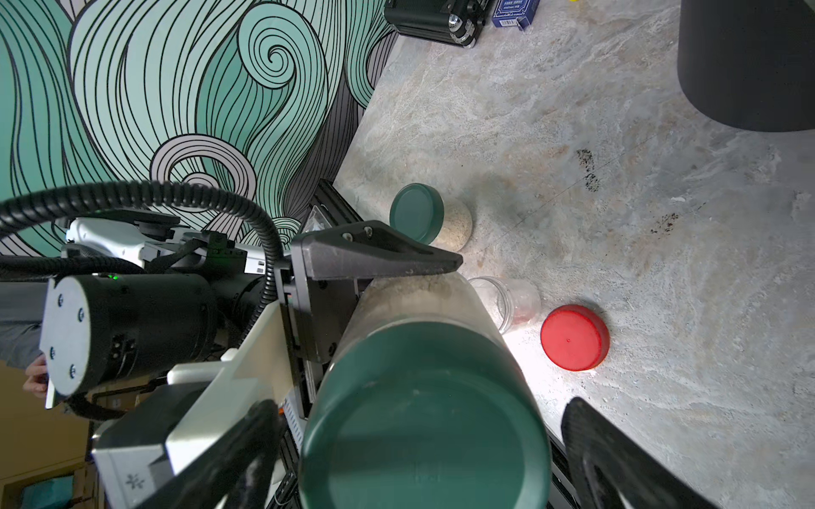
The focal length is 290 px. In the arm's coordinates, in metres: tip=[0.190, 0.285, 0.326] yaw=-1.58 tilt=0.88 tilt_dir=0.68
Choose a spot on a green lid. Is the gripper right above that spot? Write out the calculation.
Green lid: at (423, 440)
Going straight down, the gripper lands at: (416, 414)
Error right in the picture ≈ 0.012 m
Error up in the picture ≈ 0.000 m
Picture right, in the arm's axes = (cos(yaw), sin(yaw)) = (cos(-1.58), sin(-1.58)) = (-0.009, -1.000)
Picture up, in the arm's axes = (-sin(yaw), cos(yaw)) = (1.000, -0.009)
Move = error right × picture right + error up × picture up = 0.012 × (-0.009, -1.000) + 0.000 × (1.000, -0.009) = (0.000, -0.012) m
New position = tip + move = (0.190, 0.285) + (0.000, -0.012) = (0.190, 0.273) m
Length of the move = √(0.000² + (-0.012)²) = 0.012 m
Lined up (within 0.02 m)? 0.012 < 0.02, so yes
